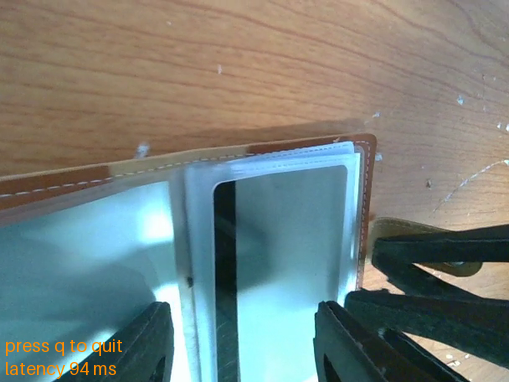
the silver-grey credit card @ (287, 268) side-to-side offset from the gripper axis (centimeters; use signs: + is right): 1.5
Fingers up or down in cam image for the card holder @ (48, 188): up
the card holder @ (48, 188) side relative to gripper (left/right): left
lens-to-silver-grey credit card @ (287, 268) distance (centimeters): 11.2
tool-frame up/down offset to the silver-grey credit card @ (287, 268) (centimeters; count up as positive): 0.4
